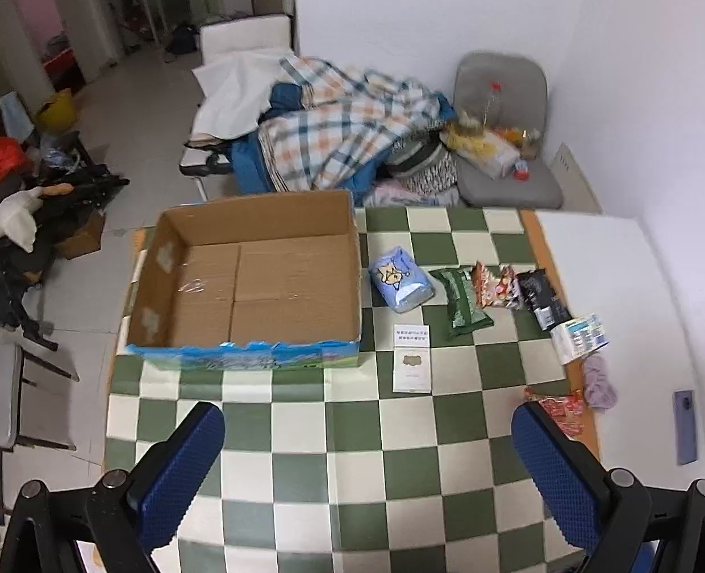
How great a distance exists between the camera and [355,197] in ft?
3.68

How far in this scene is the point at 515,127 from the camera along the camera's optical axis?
1.14 meters

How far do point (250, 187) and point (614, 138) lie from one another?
1.24 meters

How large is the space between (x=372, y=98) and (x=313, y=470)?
3.700 feet

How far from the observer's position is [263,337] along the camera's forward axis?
0.52m

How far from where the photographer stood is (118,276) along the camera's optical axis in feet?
4.75

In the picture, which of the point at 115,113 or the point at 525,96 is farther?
the point at 115,113

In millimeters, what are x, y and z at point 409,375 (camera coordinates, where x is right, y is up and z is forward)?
(82, -128, 484)

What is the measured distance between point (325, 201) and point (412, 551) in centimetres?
54.1

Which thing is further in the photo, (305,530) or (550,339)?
(550,339)

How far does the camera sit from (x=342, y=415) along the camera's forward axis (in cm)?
47.0

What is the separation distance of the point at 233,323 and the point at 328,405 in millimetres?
199

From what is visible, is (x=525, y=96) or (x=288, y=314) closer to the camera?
(x=288, y=314)

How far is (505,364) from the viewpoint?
0.50 meters

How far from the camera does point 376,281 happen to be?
0.55 m

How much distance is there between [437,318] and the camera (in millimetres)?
541

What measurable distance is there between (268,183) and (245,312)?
2.468ft

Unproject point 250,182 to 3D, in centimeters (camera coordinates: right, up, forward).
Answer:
(-37.1, 37.8, 118.0)

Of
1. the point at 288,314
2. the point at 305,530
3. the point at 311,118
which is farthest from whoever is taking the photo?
the point at 311,118

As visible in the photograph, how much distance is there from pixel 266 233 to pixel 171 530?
56.1cm

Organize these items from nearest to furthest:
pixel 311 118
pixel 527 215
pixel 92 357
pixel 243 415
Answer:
pixel 243 415, pixel 527 215, pixel 311 118, pixel 92 357

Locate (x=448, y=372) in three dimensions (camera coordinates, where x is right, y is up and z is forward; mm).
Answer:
(144, -129, 497)

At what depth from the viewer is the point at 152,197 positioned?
1.70m
